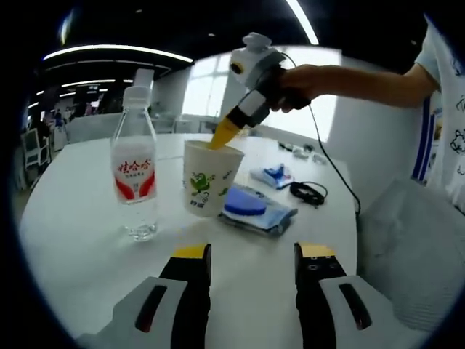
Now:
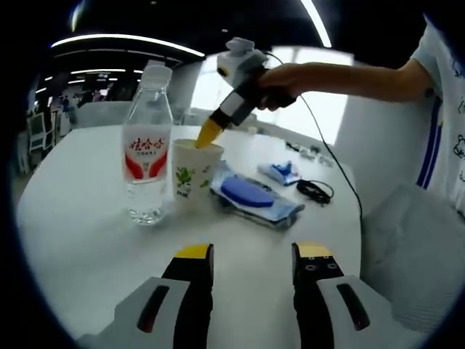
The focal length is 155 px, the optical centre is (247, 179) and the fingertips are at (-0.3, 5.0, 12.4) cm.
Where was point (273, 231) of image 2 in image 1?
[266, 238]
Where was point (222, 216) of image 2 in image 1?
[214, 227]
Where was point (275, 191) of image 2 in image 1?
[267, 197]
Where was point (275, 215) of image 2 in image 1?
[267, 223]
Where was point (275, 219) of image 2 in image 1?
[267, 228]
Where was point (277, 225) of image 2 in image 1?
[270, 232]
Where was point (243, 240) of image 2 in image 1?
[236, 249]
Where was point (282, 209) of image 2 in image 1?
[275, 215]
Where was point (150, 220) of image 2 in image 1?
[146, 236]
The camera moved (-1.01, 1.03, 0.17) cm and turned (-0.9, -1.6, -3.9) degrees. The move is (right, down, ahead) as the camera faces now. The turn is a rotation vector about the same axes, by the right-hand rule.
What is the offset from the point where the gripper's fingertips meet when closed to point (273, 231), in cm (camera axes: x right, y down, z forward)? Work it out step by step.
Same point in image 1: (266, 238)
Lens distortion: small
Without the rotation = (266, 238) rotated by (0.9, 1.6, 3.9) degrees = (266, 237)
Disparity in x = 266 − 273 = -7 px, too small to triangulate
Depth by eye ≈ 21.3 cm
Right of the camera ≈ 3.8 cm
Down from the camera ≈ 7.5 cm
From the fingertips = (right, down, depth) − fingertips = (3.8, 7.5, 21.3) − (-0.3, 5.0, 12.4) = (4.1, 2.5, 8.9) cm
Would closing now pinch that exact spot? no
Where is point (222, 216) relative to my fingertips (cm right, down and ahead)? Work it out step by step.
Same point in image 1: (214, 227)
Lens distortion: small
Without the rotation = (214, 227) rotated by (0.9, 1.6, 3.9) degrees = (216, 222)
Disparity in x = 216 − 222 = -6 px, too small to triangulate
Depth by eye ≈ 21.5 cm
Right of the camera ≈ -3.6 cm
Down from the camera ≈ 5.3 cm
From the fingertips = (right, down, depth) − fingertips = (-3.6, 5.3, 21.5) − (-0.3, 5.0, 12.4) = (-3.3, 0.3, 9.1) cm
Would closing now pinch that exact spot? no
